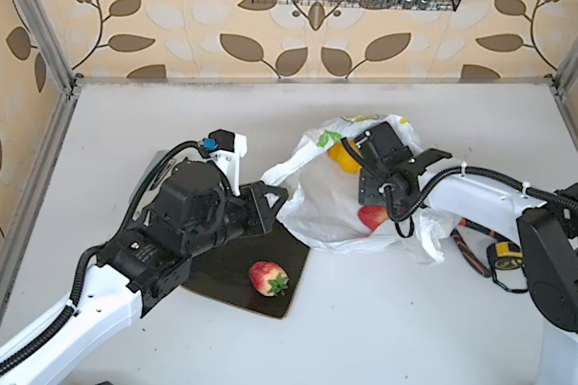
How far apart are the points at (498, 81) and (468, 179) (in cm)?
71.1
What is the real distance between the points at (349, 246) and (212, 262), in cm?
24.8
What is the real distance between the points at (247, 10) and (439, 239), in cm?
63.1
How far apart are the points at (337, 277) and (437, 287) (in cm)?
17.5
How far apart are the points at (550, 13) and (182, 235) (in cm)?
94.6
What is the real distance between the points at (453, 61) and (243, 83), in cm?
49.3
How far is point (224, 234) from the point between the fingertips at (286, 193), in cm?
14.5
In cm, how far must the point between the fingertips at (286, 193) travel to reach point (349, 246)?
17.6
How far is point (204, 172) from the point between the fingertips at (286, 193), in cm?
20.1
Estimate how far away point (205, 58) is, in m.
1.225
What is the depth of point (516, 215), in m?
0.547
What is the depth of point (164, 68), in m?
1.245
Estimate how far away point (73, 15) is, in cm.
113.6
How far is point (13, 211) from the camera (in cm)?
106.8
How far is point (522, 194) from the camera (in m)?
0.565
